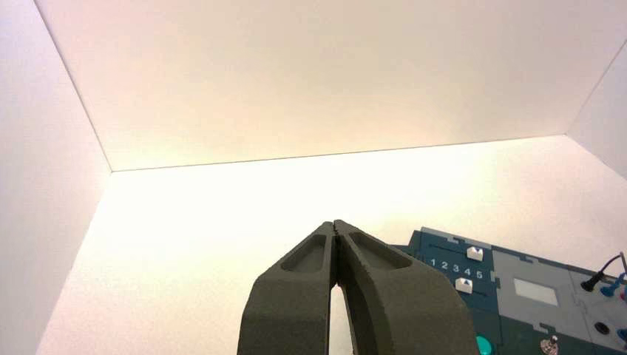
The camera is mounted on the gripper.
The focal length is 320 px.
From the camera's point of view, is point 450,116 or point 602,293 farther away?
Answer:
point 450,116
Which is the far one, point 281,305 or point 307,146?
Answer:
point 307,146
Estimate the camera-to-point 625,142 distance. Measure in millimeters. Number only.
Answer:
704
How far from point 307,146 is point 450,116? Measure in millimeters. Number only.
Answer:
336
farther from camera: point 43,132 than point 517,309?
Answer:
Yes.
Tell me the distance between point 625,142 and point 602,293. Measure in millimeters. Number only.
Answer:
494
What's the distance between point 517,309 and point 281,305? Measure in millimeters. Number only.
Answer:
425
